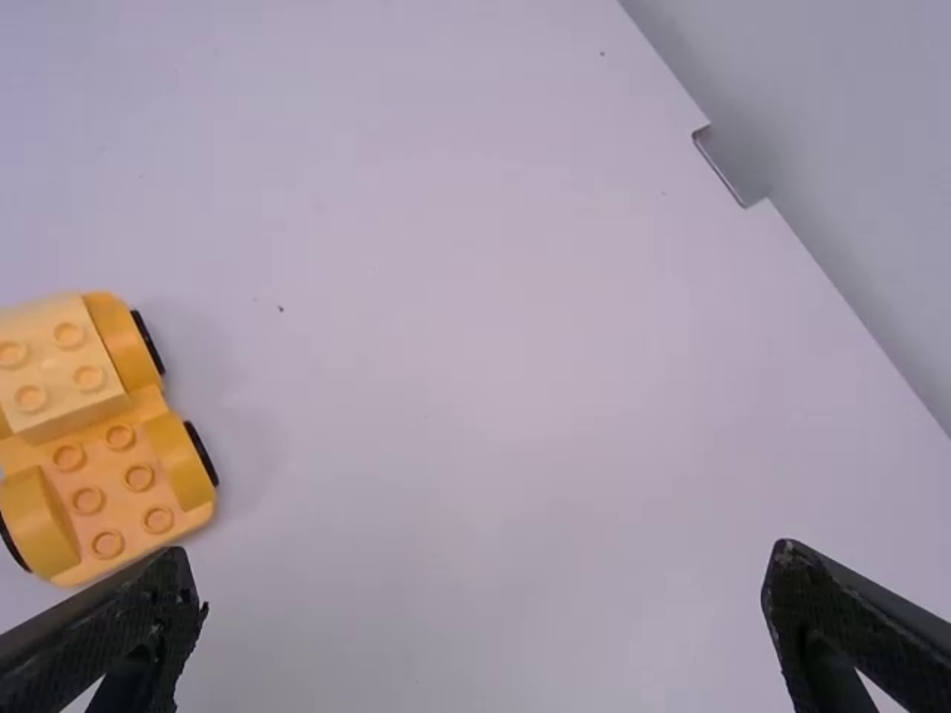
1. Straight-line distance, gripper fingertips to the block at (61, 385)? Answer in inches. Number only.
6.3
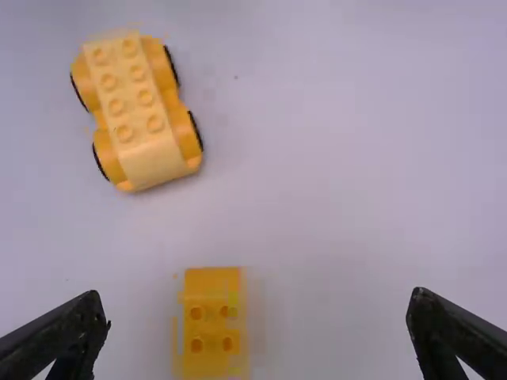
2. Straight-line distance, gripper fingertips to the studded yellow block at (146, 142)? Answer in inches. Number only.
4.3
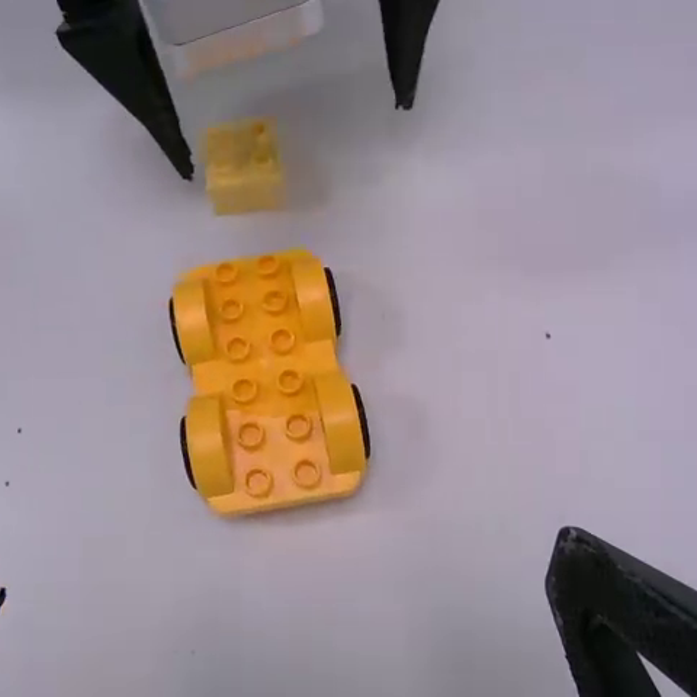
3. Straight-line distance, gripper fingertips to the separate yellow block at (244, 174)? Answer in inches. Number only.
7.1
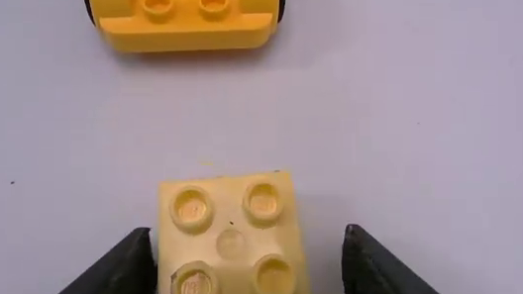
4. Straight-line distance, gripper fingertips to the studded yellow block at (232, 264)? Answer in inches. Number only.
0.6
